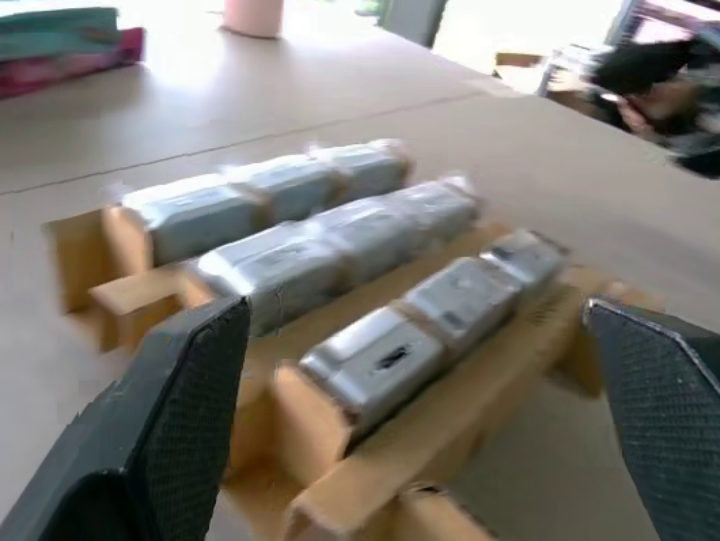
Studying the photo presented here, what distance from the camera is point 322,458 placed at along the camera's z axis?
139mm

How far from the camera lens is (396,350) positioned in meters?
0.148

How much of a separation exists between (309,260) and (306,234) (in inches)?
0.62

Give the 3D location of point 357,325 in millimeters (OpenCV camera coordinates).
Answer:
(0, 16, 155)

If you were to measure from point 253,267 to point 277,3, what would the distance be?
497 mm

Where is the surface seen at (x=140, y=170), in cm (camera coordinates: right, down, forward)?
(-11.8, -5.4, 29.0)

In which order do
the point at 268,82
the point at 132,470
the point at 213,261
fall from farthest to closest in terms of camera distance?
the point at 268,82, the point at 213,261, the point at 132,470

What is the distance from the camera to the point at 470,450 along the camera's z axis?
16.7 centimetres

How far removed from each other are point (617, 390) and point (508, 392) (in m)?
0.086

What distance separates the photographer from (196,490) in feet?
0.244

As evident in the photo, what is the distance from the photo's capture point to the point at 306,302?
169 mm

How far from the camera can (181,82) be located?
16.38 inches

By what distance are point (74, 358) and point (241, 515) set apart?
0.274ft

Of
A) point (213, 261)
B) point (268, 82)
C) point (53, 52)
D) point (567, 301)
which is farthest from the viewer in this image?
point (268, 82)

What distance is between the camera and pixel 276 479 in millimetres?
152

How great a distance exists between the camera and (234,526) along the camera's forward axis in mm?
148

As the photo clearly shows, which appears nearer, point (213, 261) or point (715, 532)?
point (715, 532)

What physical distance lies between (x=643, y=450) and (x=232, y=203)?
0.151m

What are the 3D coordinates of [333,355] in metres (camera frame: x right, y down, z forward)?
(-0.007, 0.022, 0.141)

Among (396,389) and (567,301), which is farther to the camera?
(567,301)

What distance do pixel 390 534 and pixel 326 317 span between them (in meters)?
0.068

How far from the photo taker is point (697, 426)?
69 millimetres

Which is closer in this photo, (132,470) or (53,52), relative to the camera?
(132,470)
